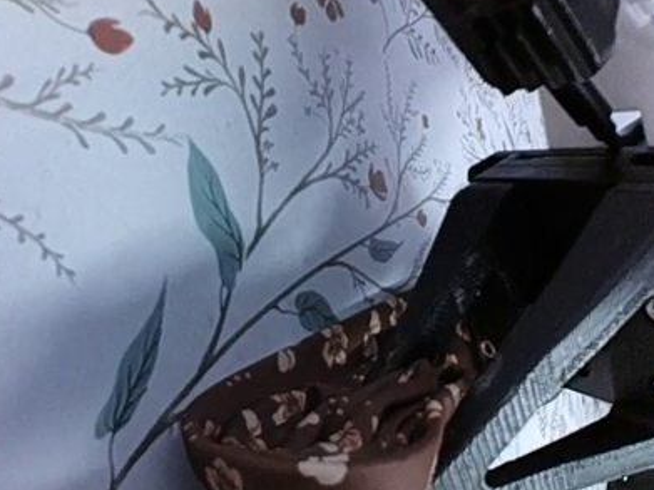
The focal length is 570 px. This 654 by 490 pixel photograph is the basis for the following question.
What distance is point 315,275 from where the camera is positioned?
5.30 inches

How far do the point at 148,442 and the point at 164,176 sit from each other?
47 mm

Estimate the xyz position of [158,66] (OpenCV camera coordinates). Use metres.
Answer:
(-0.032, -0.034, 0.102)

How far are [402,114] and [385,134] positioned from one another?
0.02 metres

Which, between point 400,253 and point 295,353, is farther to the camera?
point 400,253

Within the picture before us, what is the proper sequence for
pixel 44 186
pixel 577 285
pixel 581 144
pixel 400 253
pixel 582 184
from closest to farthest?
pixel 44 186 → pixel 577 285 → pixel 582 184 → pixel 581 144 → pixel 400 253

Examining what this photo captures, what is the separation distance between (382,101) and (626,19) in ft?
0.29

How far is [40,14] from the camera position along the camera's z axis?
0.264 ft

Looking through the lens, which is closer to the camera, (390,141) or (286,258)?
(286,258)

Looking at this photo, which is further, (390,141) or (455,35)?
(390,141)

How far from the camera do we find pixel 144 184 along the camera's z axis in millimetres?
95

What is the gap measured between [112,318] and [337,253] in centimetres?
7.0

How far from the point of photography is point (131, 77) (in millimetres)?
96

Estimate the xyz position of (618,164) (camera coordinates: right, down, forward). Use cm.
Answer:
(6.9, -1.9, 12.3)

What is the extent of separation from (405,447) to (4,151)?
0.237 ft

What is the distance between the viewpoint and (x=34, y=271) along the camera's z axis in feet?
0.24

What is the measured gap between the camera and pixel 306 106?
0.14 metres

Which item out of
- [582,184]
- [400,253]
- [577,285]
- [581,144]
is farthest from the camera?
[400,253]

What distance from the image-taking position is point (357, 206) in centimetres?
15.8

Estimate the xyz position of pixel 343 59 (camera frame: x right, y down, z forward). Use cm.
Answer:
(0.5, -5.6, 16.7)

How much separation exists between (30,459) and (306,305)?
0.07m

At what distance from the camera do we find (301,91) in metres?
0.14

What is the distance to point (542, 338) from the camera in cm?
9.7
